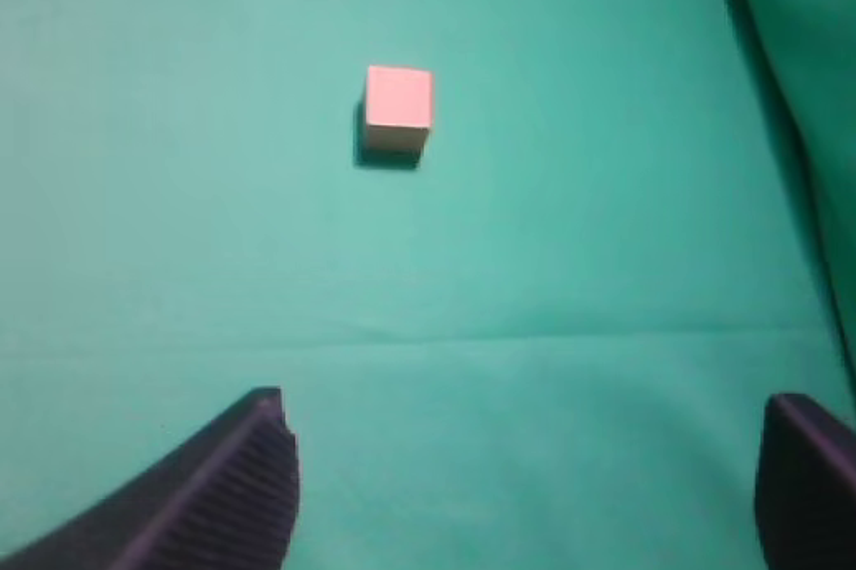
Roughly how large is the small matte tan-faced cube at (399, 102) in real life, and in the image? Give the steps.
True span ≈ 4.0 cm
Edge pixels: (399, 68), (399, 152)
Span in pixels = 152 - 68 = 84 px
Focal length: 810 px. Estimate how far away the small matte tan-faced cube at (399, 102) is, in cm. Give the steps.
Depth = focal length × true span / span in pixels = 810 × 4.0 / 84 = 38.6 cm
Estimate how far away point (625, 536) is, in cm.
36.5
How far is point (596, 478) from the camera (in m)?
0.370
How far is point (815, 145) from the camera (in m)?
0.452
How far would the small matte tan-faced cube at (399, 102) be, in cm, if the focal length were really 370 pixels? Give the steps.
Depth = focal length × true span / span in pixels = 370 × 4.0 / 84 = 17.6 cm
